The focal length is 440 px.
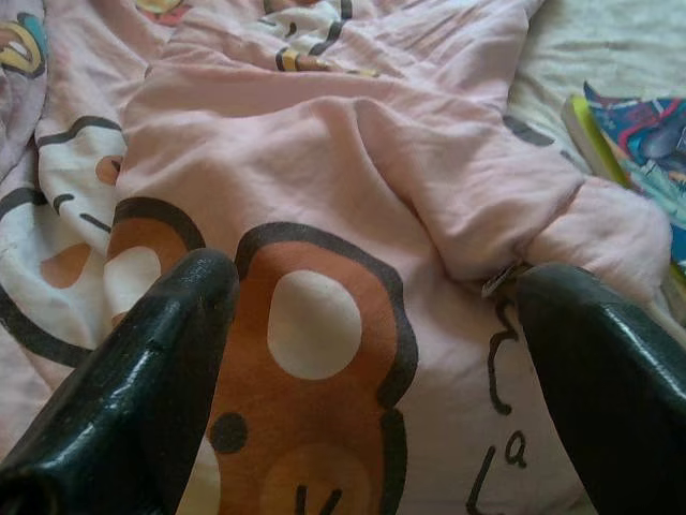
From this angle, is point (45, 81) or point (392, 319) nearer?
point (392, 319)

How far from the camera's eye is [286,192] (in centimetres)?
19.5

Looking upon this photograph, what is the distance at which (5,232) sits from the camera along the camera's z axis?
231 mm

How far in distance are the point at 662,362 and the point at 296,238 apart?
14.1cm

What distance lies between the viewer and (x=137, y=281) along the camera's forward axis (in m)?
0.199

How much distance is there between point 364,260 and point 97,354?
0.422ft

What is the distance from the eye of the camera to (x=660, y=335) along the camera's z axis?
6.6cm

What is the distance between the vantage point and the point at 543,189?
0.187 m

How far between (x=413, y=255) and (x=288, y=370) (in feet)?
0.235

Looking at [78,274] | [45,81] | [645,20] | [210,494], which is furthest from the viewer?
[645,20]

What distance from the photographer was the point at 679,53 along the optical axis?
1.424ft

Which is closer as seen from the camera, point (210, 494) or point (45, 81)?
point (210, 494)

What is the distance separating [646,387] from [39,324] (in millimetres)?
239

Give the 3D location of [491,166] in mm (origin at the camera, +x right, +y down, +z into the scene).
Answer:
(70, -43, 202)

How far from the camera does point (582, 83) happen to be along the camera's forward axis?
393 mm

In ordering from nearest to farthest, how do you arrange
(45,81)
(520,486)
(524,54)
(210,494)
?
(210,494), (520,486), (45,81), (524,54)

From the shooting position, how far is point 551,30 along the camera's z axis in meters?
0.458

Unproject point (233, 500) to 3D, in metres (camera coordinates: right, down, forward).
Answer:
(-0.042, 0.092, 0.162)

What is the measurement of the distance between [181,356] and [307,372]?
0.340 feet

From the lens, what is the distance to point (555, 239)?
0.170 m

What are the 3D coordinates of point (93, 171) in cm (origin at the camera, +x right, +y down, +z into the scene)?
(-15.1, -5.3, 26.0)

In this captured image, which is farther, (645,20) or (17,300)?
(645,20)

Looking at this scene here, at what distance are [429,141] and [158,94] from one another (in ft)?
0.582
